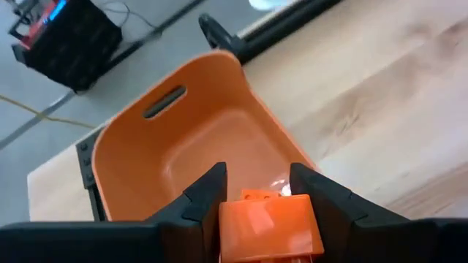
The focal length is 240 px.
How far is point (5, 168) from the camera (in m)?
1.669
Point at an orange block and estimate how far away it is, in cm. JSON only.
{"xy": [270, 223], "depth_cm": 7.5}
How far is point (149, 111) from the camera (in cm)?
20.8
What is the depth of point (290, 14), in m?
0.260
